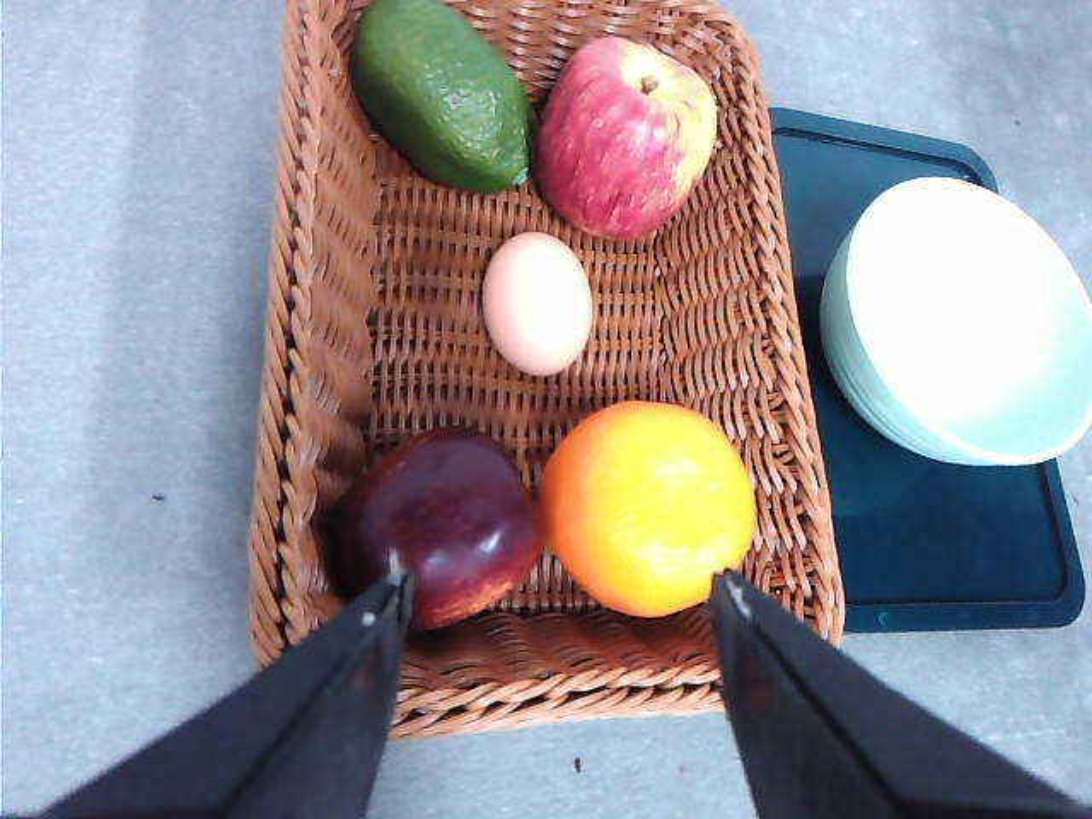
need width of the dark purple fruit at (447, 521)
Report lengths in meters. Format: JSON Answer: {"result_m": 0.070}
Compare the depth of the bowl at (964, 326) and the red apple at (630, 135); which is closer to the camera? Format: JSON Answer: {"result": "red apple"}
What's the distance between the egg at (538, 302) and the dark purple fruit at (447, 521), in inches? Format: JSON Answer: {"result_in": 3.8}
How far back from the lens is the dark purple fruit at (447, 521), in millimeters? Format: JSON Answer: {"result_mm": 235}
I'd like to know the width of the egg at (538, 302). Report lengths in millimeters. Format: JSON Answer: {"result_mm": 43}
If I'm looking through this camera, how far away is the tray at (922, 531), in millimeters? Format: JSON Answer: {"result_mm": 377}
